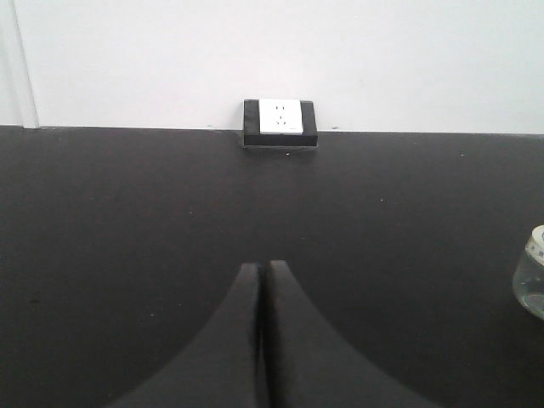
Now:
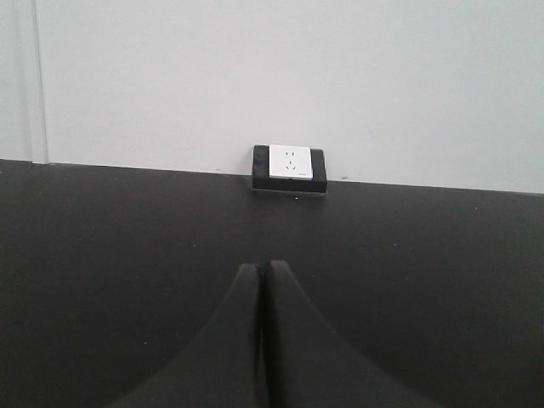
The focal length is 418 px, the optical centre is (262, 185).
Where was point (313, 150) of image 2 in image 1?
[303, 103]
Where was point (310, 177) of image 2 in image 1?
[301, 131]
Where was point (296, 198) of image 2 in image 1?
[287, 154]
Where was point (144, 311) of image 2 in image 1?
[150, 282]
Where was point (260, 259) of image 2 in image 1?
[256, 224]
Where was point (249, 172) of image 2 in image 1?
[240, 127]
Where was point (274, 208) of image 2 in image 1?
[267, 166]
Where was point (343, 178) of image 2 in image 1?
[334, 129]
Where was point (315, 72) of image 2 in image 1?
[303, 21]
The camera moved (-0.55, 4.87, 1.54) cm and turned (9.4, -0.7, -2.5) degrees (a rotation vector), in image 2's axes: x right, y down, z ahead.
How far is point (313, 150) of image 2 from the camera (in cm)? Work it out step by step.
In image 1: (303, 103)
Lens distortion: small
Corrected for the turn = (303, 103) rotated by (-9.4, 0.7, 2.5) degrees = (309, 174)
Shift in y = 174 - 150 = 24 px
Pixels from centre = 174 - 185 = -11 px
Depth = (focal length * move down - pixels from centre * move ahead) / shift = (418 * 4.87 - (-11) * 1.54) / 24 = (2035.66 - (-16.94)) / 24 = 2052.6 / 24 = 85.5 cm
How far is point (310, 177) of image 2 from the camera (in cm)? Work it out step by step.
In image 1: (301, 131)
Lens distortion: small
Corrected for the turn = (301, 131) rotated by (-9.4, 0.7, 2.5) degrees = (307, 202)
Shift in y = 202 - 177 = 25 px
Pixels from centre = 202 - 185 = 17 px
Depth = (focal length * move down - pixels from centre * move ahead) / shift = (418 * 4.87 - 17 * 1.54) / 25 = (2035.66 - 26.18) / 25 = 2009.48 / 25 = 80.4 cm
